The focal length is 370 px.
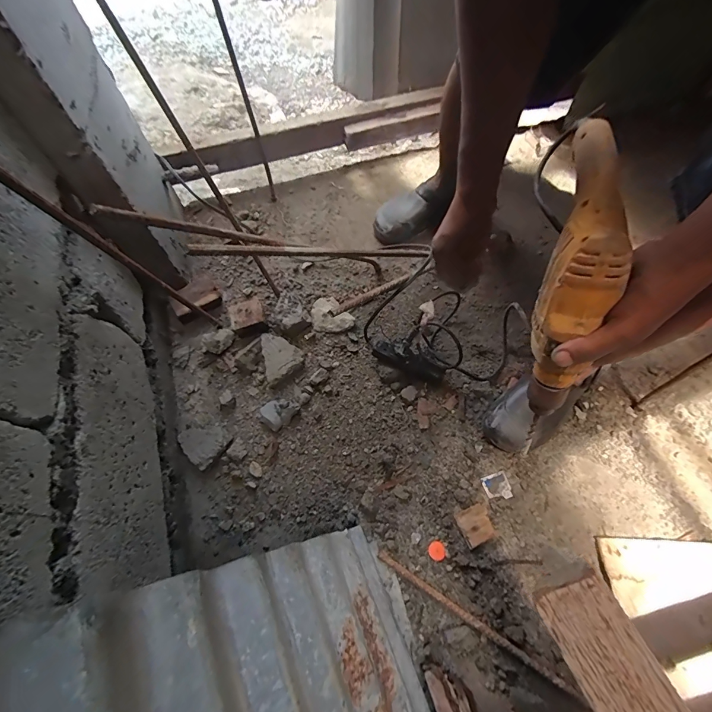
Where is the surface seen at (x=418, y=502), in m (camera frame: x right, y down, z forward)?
(0.109, 0.256, 0.651)

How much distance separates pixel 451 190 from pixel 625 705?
892 millimetres

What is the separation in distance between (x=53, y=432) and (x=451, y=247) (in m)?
0.494

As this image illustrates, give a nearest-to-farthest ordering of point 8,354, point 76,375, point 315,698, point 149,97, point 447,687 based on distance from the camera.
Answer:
point 315,698 → point 8,354 → point 76,375 → point 447,687 → point 149,97

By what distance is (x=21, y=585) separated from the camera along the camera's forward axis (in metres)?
0.297

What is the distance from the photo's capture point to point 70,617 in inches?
6.14

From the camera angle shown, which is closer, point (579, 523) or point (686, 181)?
point (686, 181)

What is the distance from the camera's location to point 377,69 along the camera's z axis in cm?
107.0

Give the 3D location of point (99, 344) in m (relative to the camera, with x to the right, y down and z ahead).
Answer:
(-0.360, -0.016, 0.523)

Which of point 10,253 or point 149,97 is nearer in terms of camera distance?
point 10,253

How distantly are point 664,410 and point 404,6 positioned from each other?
113.7 cm

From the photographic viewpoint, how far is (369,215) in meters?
0.985

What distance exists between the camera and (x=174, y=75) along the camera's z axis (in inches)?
82.89

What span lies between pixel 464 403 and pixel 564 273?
1.414 feet

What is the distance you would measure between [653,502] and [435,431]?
38.9cm

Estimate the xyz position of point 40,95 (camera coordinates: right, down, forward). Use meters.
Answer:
(-0.399, -0.330, 0.471)

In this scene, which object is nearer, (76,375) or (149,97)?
(76,375)

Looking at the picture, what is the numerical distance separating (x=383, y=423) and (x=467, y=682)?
40.2 centimetres

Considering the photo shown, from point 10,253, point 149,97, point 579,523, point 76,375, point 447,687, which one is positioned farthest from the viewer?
point 149,97

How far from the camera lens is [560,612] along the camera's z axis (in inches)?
11.37

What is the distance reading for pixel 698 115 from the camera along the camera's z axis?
1140 millimetres

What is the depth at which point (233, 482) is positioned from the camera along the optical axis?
67.7 cm

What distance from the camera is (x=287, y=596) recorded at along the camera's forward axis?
0.329 metres
